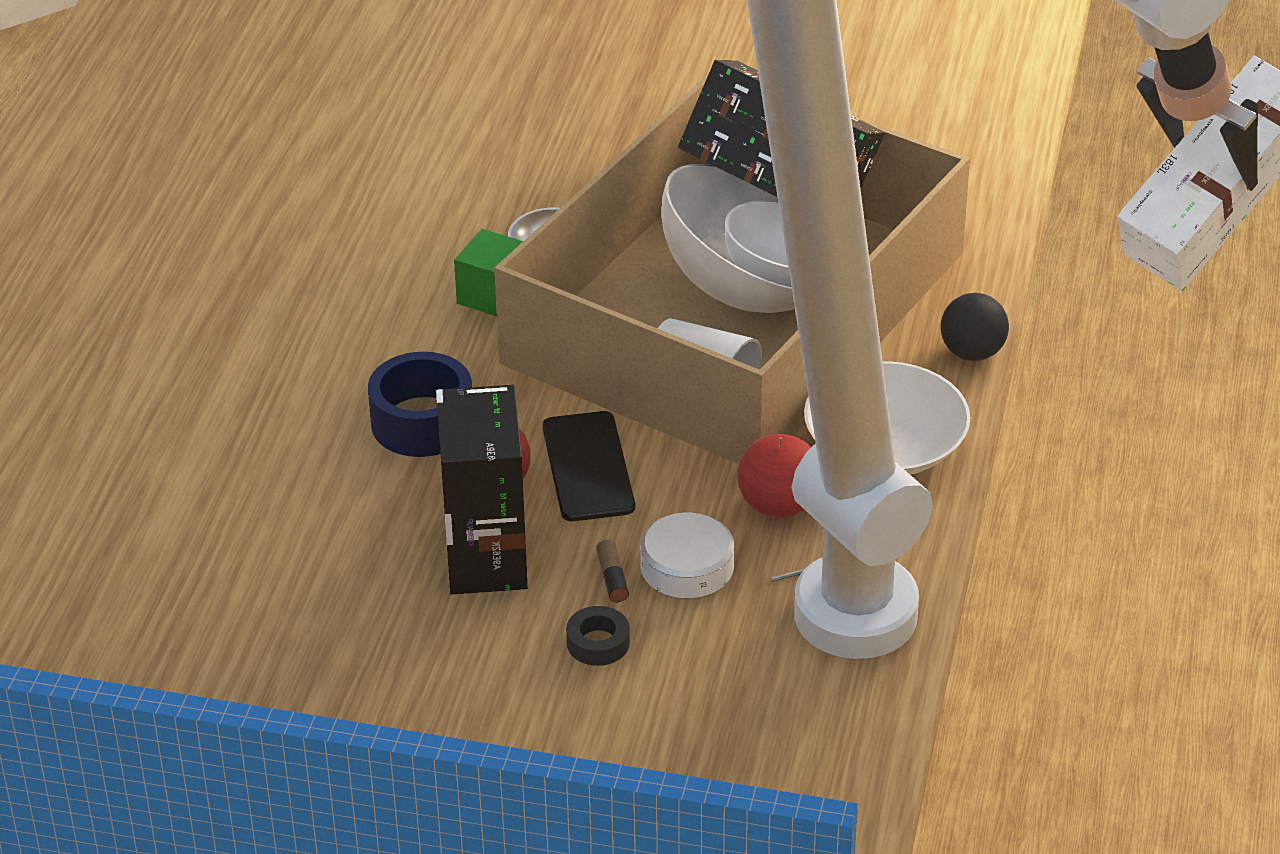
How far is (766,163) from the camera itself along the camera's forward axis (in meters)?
3.027

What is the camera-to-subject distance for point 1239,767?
12.446 ft

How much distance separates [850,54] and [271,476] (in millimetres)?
909

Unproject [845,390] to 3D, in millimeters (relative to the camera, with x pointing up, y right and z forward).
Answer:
(30, 168, 2499)

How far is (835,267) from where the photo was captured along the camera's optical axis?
2399 millimetres

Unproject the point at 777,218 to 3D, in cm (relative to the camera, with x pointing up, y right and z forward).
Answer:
(20.8, 13.7, 305.1)

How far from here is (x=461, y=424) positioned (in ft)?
8.841

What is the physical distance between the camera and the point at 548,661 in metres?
2.699

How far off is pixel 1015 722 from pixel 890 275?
40.82 inches

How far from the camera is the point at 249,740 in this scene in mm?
1930

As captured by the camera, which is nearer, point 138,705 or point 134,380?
point 138,705

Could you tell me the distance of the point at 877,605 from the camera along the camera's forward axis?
2.688 metres

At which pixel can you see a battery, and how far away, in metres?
[612, 571], 2.759 metres

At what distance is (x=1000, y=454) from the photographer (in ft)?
13.904

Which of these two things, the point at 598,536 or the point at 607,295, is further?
the point at 607,295

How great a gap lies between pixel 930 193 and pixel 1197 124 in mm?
399

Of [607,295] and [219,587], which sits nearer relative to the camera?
[219,587]

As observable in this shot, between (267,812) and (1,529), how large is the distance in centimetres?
94.4
